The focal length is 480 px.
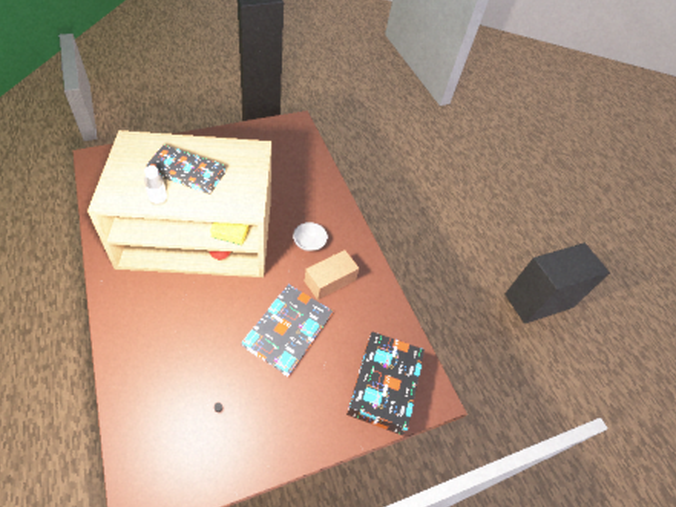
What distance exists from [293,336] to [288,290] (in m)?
0.15

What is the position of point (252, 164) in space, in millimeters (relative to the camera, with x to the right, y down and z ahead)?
(-250, -260, 1383)

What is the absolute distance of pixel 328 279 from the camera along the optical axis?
144.2 cm

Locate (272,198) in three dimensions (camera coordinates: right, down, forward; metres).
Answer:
(-0.233, -0.197, 1.686)

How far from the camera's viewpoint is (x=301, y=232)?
62.90 inches

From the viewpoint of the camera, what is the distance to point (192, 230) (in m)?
1.39

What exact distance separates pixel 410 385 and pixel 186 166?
84.3 centimetres

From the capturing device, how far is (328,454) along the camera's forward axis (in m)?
1.24

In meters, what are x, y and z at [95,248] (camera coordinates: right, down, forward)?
(-0.762, -0.016, 1.483)

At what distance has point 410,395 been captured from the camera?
128.6cm

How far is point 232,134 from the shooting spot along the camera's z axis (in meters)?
1.85

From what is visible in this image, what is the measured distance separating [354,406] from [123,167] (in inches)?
35.51

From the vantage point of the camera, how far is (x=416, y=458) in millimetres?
1999

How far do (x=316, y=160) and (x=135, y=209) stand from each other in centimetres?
76.9

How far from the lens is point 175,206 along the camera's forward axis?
1265 millimetres

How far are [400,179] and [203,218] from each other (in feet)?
5.92

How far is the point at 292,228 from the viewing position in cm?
162.1

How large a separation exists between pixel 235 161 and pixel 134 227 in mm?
350
